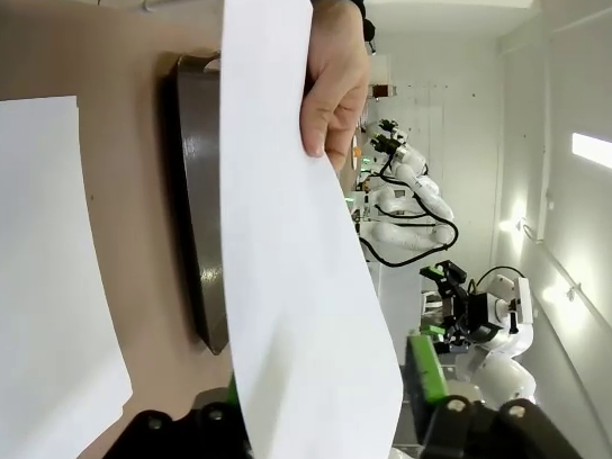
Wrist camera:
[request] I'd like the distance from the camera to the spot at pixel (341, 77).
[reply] 0.24 metres
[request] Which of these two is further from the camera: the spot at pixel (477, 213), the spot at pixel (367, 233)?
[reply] The spot at pixel (477, 213)
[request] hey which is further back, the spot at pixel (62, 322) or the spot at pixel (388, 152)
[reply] The spot at pixel (388, 152)
